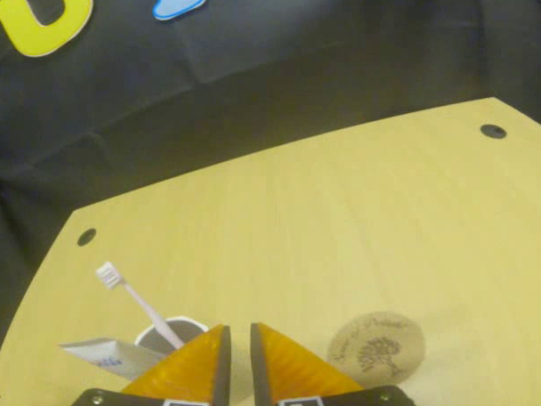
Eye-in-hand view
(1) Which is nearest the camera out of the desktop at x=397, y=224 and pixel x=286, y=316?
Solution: pixel x=286, y=316
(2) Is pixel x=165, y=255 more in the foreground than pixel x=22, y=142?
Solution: Yes
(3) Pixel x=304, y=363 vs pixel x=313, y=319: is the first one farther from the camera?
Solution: No
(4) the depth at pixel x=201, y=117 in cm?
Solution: 56.3
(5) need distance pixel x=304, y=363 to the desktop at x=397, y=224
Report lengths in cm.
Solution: 30.5
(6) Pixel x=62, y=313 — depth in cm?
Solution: 41.9
